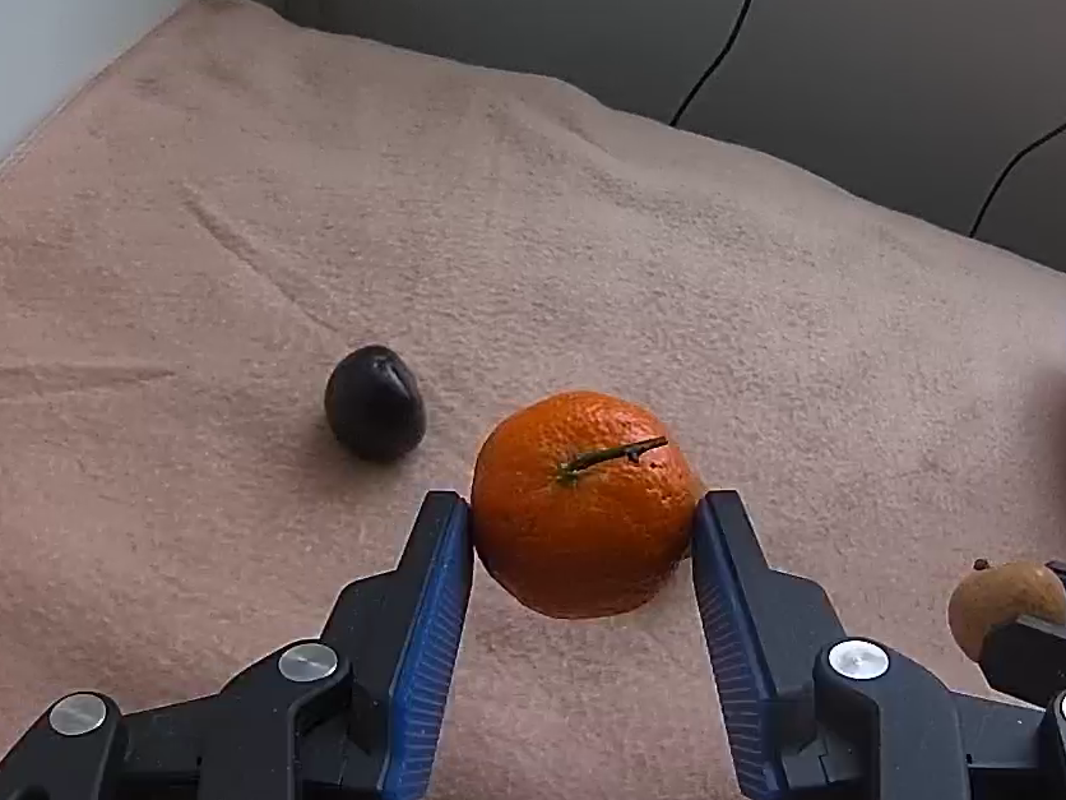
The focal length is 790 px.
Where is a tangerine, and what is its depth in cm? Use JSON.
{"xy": [587, 504], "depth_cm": 10.9}
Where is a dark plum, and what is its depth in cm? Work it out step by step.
Position in the image: (372, 405)
Edges: (348, 354), (401, 461)
Apparent size = √((401 - 348)² + (461 - 354)²) = 119 px
Actual size ≈ 2.8 cm
Depth = focal length × actual size / apparent size = 790 × 2.8 / 119 = 18.6 cm
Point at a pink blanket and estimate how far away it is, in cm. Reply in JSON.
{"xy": [89, 230], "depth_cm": 19.7}
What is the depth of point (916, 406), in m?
0.260
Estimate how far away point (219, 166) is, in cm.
23.6
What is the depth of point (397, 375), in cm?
18.0
